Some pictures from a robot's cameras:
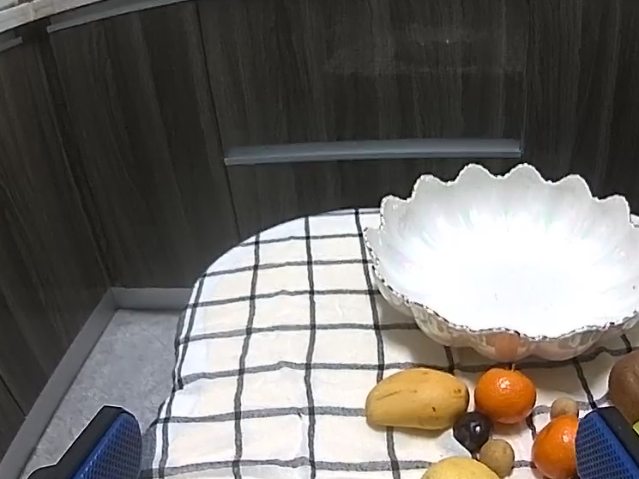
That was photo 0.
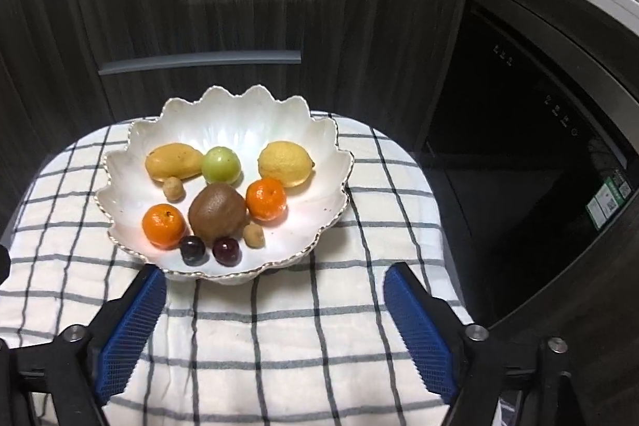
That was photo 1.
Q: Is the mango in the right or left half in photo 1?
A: left
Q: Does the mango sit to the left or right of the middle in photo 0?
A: right
